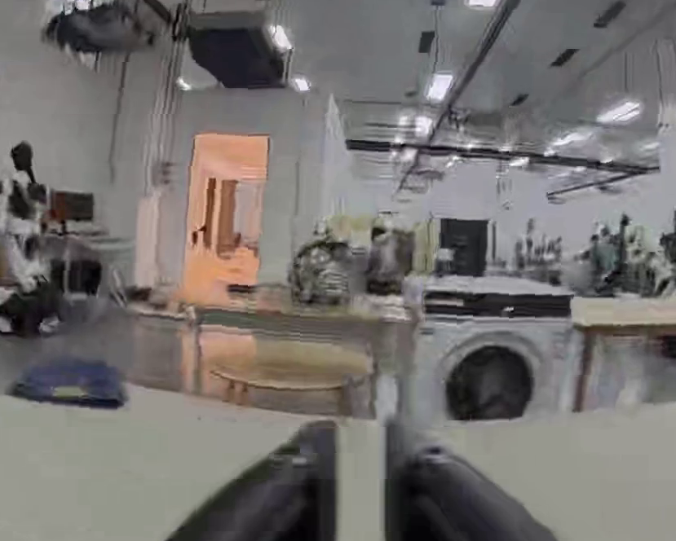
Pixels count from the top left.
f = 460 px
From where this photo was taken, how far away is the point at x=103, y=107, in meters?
5.815 meters
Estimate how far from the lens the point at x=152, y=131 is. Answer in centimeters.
591.9 centimeters
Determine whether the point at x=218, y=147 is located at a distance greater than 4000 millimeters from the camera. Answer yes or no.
yes
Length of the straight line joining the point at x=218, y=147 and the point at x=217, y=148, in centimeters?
3.0 centimeters
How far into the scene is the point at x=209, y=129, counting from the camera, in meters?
6.582 meters
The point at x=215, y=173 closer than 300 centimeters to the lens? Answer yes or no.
no
